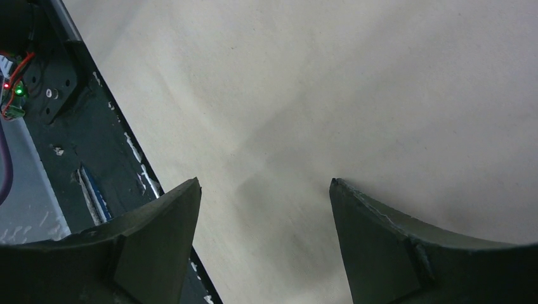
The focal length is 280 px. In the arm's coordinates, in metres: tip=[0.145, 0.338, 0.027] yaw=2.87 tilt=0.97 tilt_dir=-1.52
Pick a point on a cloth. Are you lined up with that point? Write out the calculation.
Cloth: pixel (349, 95)
Where the gripper would land, going straight down: (277, 180)
Gap right in the image ≈ 0.043 m
Gap up in the image ≈ 0.047 m
Image right, in the arm's axes = (cos(yaw), sin(yaw)) = (cos(2.87), sin(2.87)) = (-0.963, 0.268)
Image up, in the arm's axes = (-sin(yaw), cos(yaw)) = (-0.268, -0.963)
Move = gap right × image right + gap up × image up = 0.043 × (-0.963, 0.268) + 0.047 × (-0.268, -0.963) = (-0.054, -0.034) m
Goal = tip + move = (0.145, 0.338) + (-0.054, -0.034) = (0.091, 0.304) m
Length of the move = √((-0.054)² + (-0.034)²) = 0.064 m
Lined up (within 0.02 m)? 0.064 ≥ 0.02, so no
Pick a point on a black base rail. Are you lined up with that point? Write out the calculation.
Black base rail: pixel (96, 140)
Where the gripper would land, going straight down: (277, 180)
Gap right in the image ≈ -0.175 m
Gap up in the image ≈ 0.028 m
Image right, in the arm's axes = (cos(yaw), sin(yaw)) = (cos(2.87), sin(2.87)) = (-0.963, 0.268)
Image up, in the arm's axes = (-sin(yaw), cos(yaw)) = (-0.268, -0.963)
Move = gap right × image right + gap up × image up = -0.175 × (-0.963, 0.268) + 0.028 × (-0.268, -0.963) = (0.161, -0.074) m
Goal = tip + move = (0.145, 0.338) + (0.161, -0.074) = (0.306, 0.264) m
Length of the move = √(0.161² + (-0.074)²) = 0.177 m
Lined up (within 0.02 m)? 0.177 ≥ 0.02, so no
